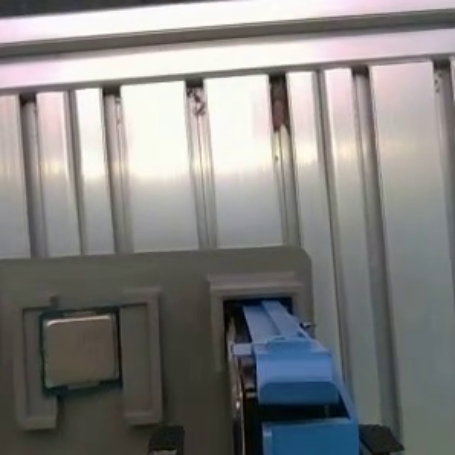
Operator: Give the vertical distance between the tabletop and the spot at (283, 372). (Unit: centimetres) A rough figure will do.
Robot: 16
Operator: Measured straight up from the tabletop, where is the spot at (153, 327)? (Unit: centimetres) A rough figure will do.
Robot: 2
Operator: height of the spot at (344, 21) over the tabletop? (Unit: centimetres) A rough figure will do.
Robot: 0
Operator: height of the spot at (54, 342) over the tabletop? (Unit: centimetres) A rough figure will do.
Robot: 2
